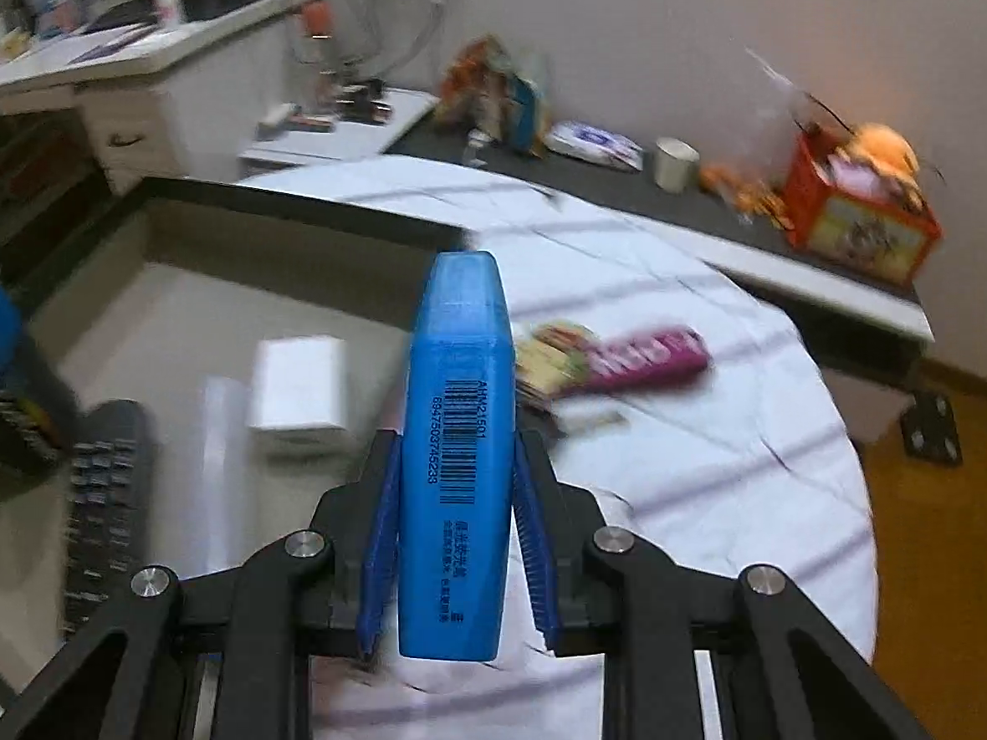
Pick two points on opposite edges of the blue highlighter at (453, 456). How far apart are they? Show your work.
Physical span ≈ 2.5 cm
Edges: (399, 453), (513, 460)
Span in pixels = sqrt((513 - 399)^2 + (460 - 453)^2) = 114 px
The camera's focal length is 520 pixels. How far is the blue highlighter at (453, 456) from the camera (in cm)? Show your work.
Depth = focal length * physical span / span in pixels = 520 * 2.5 / 114 = 11.4 cm
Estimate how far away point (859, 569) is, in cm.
16.7
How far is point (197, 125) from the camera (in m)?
0.862
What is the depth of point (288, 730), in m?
0.042
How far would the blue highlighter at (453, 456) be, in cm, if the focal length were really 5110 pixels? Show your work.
Depth = focal length * physical span / span in pixels = 5110 * 2.5 / 114 = 112.1 cm
